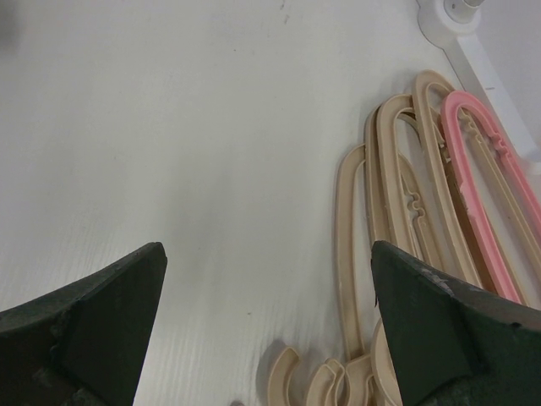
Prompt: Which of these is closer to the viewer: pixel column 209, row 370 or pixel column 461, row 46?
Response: It's pixel column 209, row 370.

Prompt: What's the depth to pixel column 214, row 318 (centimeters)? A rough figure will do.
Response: 27cm, roughly.

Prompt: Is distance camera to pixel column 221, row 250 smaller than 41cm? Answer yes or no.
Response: yes

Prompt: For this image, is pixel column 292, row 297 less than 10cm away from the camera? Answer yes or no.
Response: no

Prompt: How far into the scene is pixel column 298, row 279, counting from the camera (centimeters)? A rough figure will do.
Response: I'd say 29cm.

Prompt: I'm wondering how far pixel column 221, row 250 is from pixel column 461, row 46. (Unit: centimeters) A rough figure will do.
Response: It comes to 33cm.

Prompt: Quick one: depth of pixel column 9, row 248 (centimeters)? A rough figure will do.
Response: I'd say 24cm.

